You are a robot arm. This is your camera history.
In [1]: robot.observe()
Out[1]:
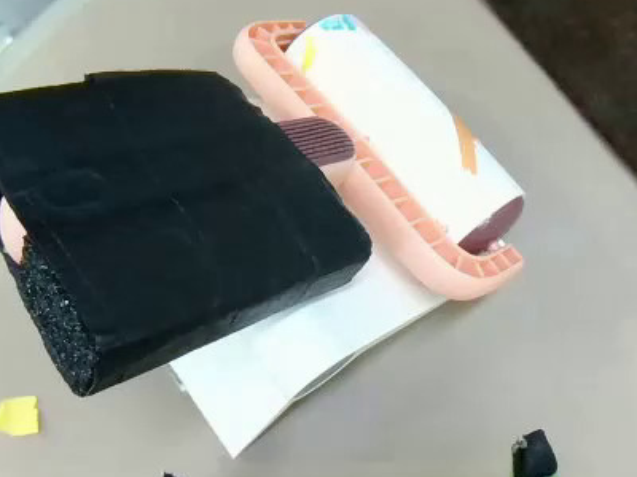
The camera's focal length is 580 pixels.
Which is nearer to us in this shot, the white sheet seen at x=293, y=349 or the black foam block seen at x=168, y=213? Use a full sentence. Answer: Looking at the white sheet seen at x=293, y=349 and the black foam block seen at x=168, y=213, the camera sits closer to the black foam block.
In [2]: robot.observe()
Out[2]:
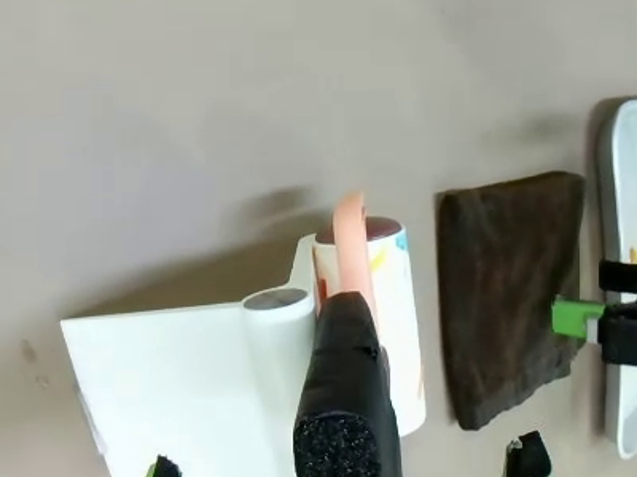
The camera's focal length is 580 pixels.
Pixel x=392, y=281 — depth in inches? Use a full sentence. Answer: From where the picture was taken, pixel x=392, y=281 is about 10.0 in away.
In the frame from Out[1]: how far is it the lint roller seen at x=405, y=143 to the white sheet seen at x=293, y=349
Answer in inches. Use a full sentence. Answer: Measured point to point, the lint roller seen at x=405, y=143 and the white sheet seen at x=293, y=349 are 3.3 in apart.
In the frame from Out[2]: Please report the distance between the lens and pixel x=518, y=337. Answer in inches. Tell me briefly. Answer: In camera coordinates, pixel x=518, y=337 has a depth of 15.7 in.
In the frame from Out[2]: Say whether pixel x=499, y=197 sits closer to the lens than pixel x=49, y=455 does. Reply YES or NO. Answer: NO
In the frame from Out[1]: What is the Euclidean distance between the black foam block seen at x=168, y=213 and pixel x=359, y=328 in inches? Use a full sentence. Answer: The estimated distance from pixel x=359, y=328 to the black foam block seen at x=168, y=213 is 2.6 in.
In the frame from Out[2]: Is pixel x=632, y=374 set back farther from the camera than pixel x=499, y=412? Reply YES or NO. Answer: YES
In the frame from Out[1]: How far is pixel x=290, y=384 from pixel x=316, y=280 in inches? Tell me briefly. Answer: Going straight from pixel x=290, y=384 to pixel x=316, y=280 covers 1.4 in.
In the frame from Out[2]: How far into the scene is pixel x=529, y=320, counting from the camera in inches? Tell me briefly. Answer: The depth at pixel x=529, y=320 is 16.0 in.
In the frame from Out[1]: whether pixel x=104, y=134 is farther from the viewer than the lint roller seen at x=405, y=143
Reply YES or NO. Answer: NO
